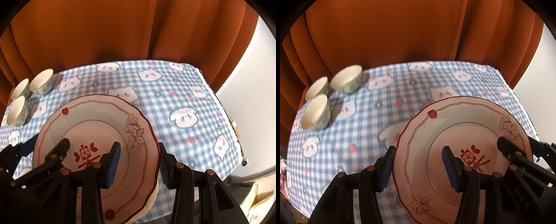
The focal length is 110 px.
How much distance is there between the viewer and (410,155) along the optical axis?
111 millimetres

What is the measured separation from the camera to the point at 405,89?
0.341m

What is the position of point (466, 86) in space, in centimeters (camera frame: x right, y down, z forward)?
(18.8, -13.2, 37.4)

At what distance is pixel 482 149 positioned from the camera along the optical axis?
0.406 feet

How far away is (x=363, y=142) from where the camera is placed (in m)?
0.237

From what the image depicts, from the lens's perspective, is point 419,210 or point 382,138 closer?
point 419,210

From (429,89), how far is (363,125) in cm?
23.4

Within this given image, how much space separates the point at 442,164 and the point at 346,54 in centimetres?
49.2

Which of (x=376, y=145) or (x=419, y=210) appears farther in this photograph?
(x=376, y=145)

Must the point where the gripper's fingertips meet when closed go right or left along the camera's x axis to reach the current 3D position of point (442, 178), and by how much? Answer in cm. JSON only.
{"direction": "right", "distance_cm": 2.8}

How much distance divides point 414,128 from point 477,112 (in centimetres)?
9.4

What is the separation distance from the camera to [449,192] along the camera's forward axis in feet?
0.337

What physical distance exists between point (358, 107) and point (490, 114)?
0.335m

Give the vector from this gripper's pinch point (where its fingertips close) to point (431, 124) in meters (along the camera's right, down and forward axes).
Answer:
(0.016, -0.030, 0.003)

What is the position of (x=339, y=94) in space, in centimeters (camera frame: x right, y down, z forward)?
(-31.2, -10.4, 32.3)

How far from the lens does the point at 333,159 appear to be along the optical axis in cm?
20.0

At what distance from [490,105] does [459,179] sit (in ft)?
0.389

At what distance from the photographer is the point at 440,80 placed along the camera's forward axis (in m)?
0.376

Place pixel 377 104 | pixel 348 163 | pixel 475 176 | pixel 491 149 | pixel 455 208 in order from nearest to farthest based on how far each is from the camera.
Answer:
1. pixel 475 176
2. pixel 455 208
3. pixel 491 149
4. pixel 348 163
5. pixel 377 104

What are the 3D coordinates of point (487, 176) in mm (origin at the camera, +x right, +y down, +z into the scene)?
(57, 46, 66)

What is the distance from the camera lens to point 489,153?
0.394 ft

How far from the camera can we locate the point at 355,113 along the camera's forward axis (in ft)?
0.923

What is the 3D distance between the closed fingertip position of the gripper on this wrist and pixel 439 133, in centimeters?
3.3

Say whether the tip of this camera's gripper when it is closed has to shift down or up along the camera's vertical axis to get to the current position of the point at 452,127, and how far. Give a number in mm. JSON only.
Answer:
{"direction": "up", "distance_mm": 25}

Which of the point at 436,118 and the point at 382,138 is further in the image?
the point at 382,138

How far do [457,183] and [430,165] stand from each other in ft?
0.191

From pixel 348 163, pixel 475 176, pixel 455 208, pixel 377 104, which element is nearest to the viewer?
pixel 475 176
